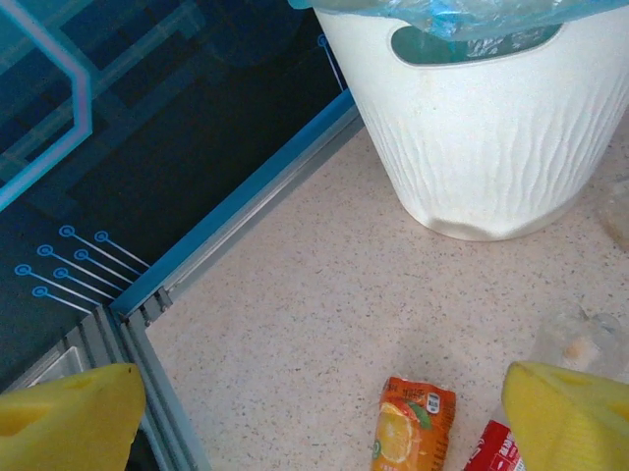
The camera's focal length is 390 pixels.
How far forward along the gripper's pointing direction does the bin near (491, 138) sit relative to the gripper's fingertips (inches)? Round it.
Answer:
8 in.
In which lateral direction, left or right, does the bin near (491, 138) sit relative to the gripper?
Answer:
Right.
